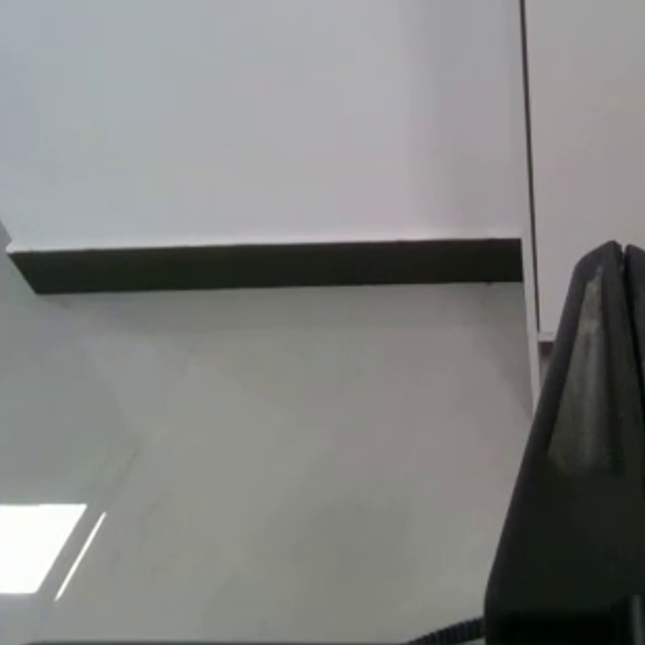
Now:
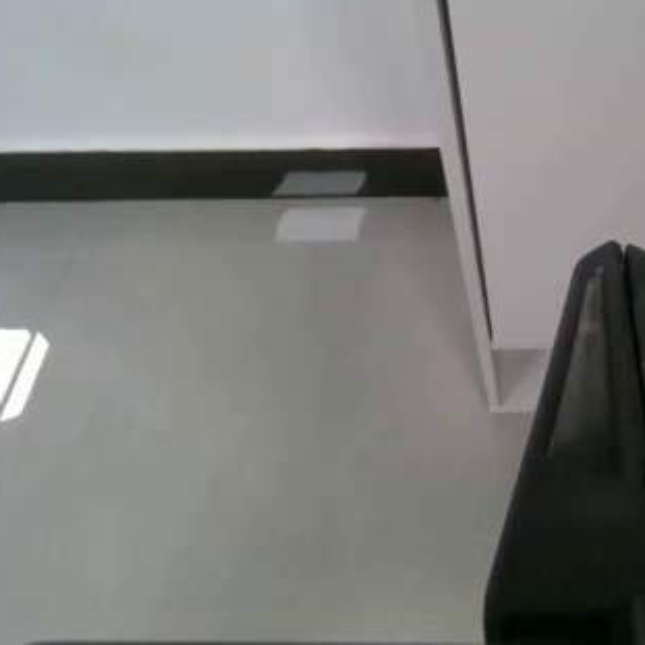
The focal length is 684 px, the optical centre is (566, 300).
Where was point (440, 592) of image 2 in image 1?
hidden
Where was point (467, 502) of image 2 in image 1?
hidden
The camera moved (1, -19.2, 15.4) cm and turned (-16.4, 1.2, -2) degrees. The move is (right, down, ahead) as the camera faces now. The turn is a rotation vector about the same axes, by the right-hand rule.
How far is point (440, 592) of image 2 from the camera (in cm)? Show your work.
In image 1: hidden, so can't triangulate
Depth ≈ 55.9 cm
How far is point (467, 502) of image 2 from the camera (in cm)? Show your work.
In image 1: hidden, so can't triangulate
Depth ≈ 59.6 cm
